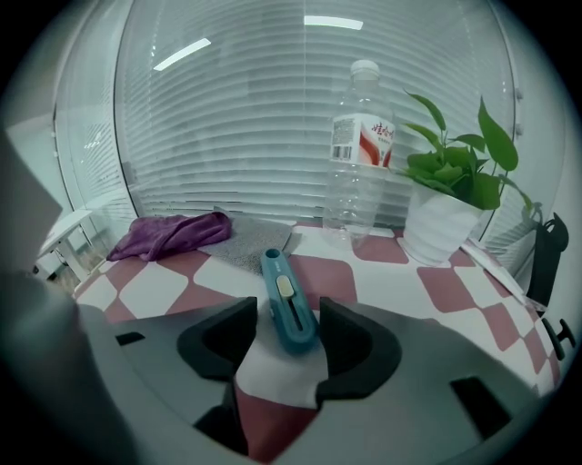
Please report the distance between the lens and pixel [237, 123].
8 in
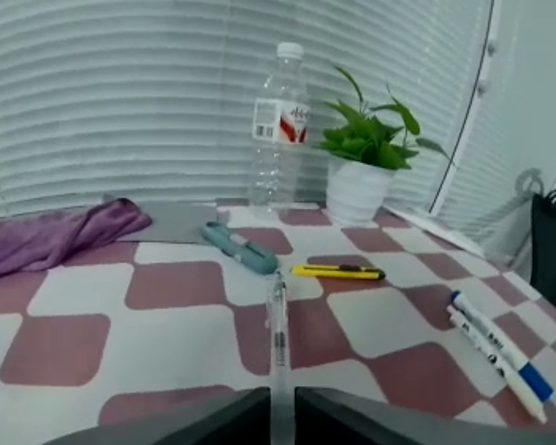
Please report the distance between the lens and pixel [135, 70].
12 in
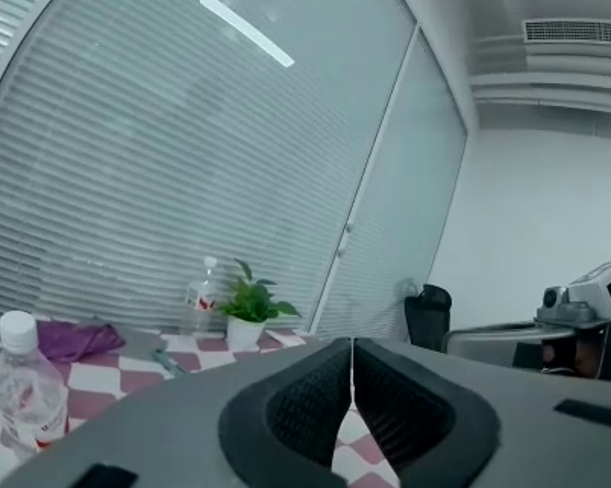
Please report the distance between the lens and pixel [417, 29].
34 in
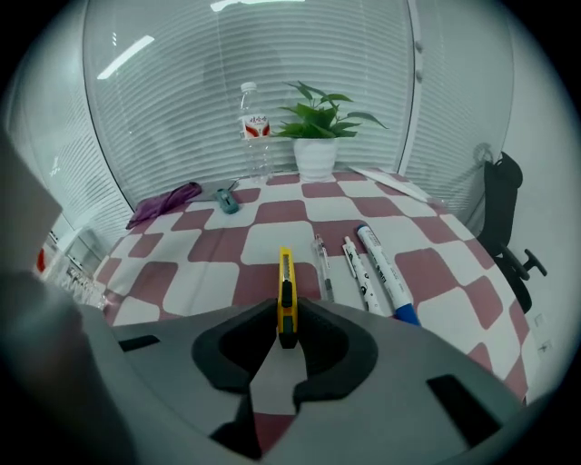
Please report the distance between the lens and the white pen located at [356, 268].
5 in
